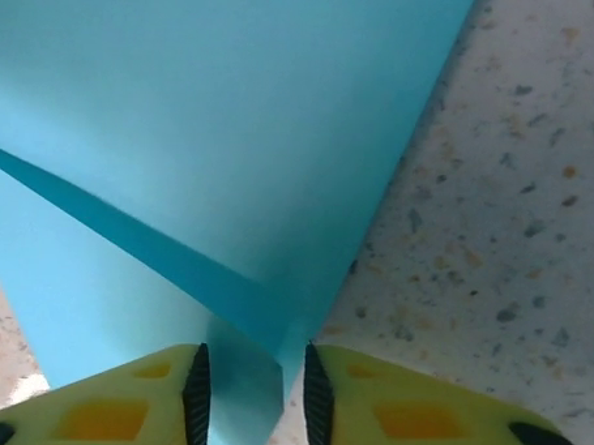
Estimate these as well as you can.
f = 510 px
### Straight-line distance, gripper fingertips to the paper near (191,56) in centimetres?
5.9 centimeters

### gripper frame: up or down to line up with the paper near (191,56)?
up

